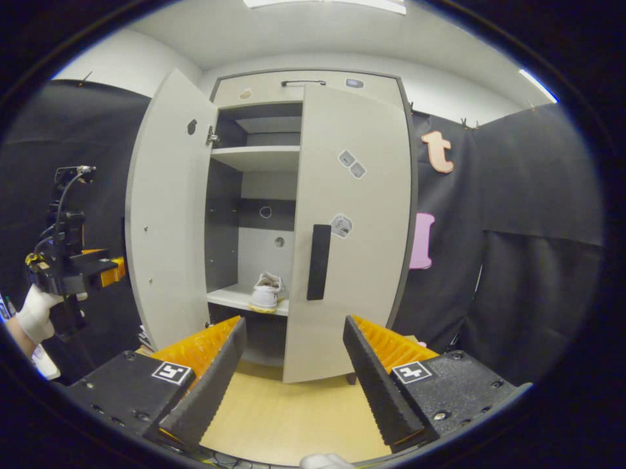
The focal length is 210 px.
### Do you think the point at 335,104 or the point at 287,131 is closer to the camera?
the point at 335,104

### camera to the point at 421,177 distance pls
approximately 96.8 cm

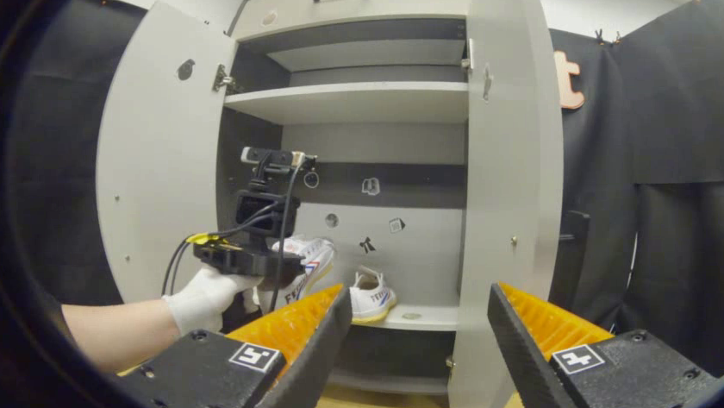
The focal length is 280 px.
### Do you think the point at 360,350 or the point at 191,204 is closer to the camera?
the point at 191,204

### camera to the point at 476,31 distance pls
approximately 28.0 cm

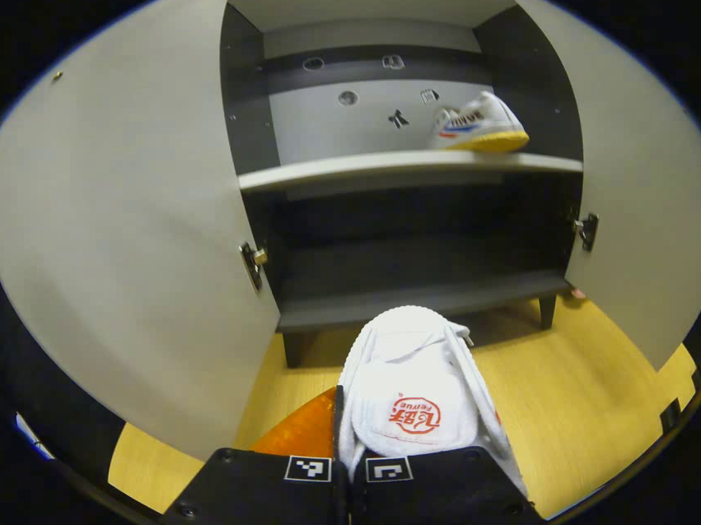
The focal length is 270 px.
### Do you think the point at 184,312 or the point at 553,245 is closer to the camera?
the point at 184,312

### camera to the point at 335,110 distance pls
approximately 42.4 cm

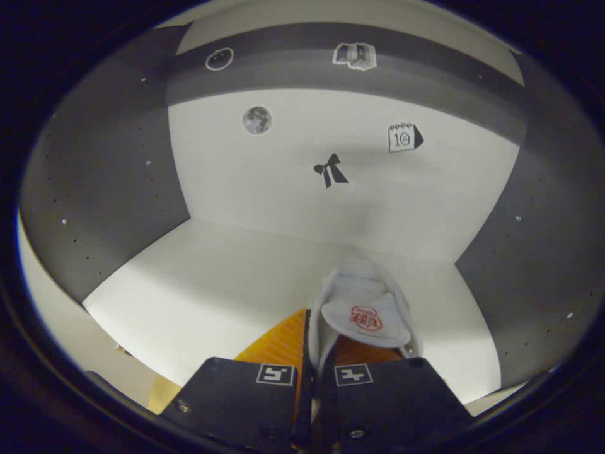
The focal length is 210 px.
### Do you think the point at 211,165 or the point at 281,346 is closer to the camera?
the point at 281,346

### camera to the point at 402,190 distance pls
approximately 22.5 cm

